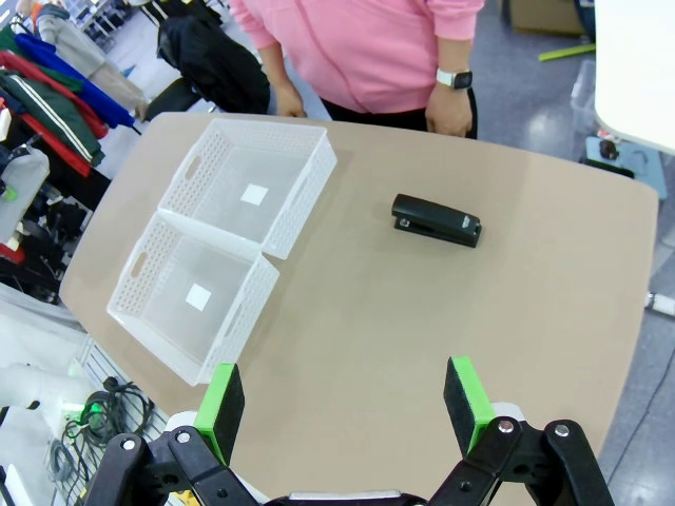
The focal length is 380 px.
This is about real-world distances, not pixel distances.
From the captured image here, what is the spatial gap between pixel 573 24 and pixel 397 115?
1.710 meters

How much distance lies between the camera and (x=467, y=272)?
0.472 metres

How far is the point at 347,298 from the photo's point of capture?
52.5cm

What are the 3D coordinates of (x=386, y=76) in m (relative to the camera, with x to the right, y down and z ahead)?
(0.085, -0.324, 0.619)

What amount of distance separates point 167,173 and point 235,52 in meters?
1.472

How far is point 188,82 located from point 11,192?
1.794 metres

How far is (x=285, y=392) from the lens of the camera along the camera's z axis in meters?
0.506

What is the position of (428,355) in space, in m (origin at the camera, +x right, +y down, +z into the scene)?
(0.111, 0.117, 0.452)

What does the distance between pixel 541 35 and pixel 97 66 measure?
2816 millimetres

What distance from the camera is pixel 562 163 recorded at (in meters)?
0.470

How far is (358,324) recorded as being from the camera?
0.504m

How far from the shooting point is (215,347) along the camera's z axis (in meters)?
0.491

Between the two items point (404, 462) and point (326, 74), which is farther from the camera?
point (326, 74)

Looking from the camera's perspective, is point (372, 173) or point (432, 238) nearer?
point (432, 238)

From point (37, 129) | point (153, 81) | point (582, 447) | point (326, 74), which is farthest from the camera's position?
point (153, 81)

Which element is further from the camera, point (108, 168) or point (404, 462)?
point (108, 168)

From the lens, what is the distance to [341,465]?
0.437 metres

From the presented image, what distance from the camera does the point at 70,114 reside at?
1.443 metres

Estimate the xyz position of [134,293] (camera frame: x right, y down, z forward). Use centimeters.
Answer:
(-38.7, 6.3, 65.6)

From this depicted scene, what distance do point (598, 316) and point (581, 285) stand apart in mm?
45

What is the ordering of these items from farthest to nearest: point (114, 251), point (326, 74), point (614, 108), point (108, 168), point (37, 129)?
point (108, 168) > point (37, 129) > point (114, 251) > point (326, 74) > point (614, 108)

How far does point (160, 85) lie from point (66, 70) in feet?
4.891

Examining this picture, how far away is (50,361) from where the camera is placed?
160.3cm
